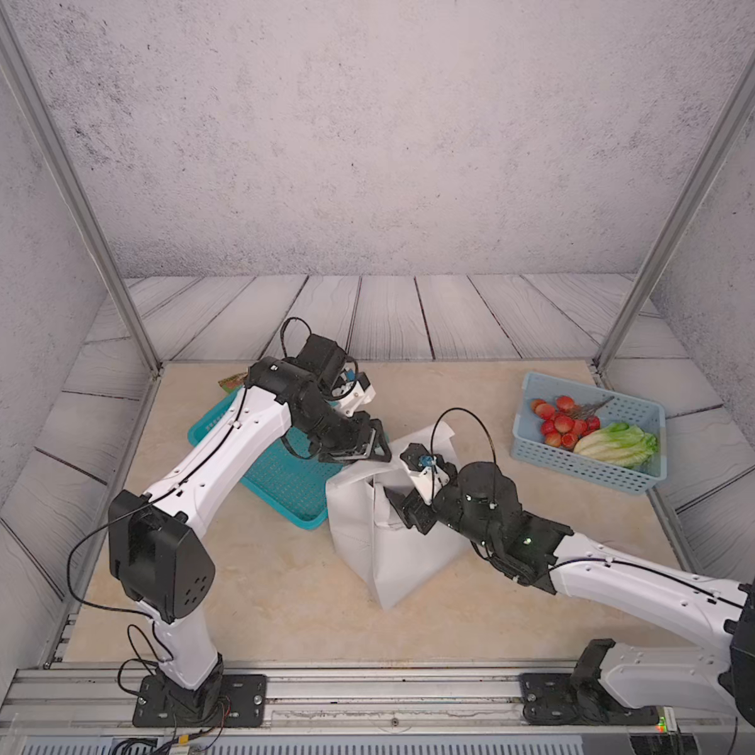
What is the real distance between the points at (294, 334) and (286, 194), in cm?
36.0
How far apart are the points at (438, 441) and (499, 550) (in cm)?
20.6
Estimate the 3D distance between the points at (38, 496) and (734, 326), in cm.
125.8
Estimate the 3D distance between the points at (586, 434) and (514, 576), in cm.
55.6
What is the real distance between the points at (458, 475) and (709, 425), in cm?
62.3
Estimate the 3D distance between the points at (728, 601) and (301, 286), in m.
0.925
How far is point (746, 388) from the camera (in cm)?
82.3
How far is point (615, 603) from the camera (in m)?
0.525
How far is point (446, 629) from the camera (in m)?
0.824
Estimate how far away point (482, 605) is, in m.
0.848
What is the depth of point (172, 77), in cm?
78.9
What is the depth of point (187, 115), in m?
0.835
